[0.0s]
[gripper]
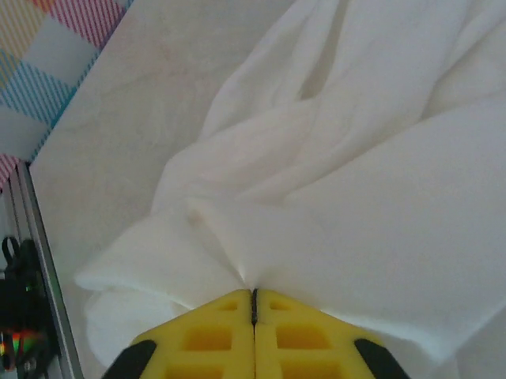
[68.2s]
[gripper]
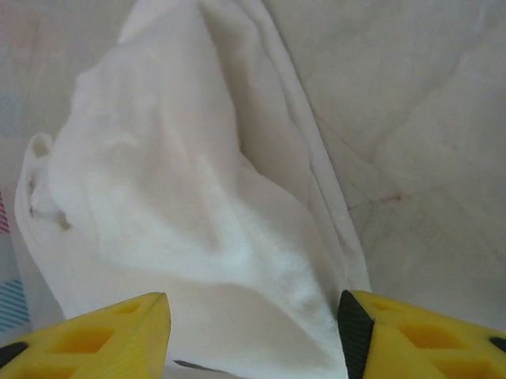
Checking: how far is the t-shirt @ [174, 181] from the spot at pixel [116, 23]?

15.6 cm

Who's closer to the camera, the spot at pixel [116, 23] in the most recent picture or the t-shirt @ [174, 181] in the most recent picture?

the t-shirt @ [174, 181] in the most recent picture

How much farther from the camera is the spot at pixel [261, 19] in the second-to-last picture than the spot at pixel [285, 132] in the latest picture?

18.6 cm

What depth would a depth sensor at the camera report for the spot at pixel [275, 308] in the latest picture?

11.6 cm

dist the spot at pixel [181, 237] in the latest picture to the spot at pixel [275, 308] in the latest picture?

4.4 cm

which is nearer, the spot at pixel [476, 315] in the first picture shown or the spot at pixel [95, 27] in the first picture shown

the spot at pixel [476, 315] in the first picture shown

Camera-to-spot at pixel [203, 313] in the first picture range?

7.6 cm

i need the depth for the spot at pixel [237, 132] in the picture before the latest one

22.0 cm

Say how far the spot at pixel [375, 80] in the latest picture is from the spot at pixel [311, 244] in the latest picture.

6.1 cm

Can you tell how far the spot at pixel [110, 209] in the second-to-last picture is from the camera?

36.5 cm

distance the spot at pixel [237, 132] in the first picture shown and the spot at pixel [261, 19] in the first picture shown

15.9 cm

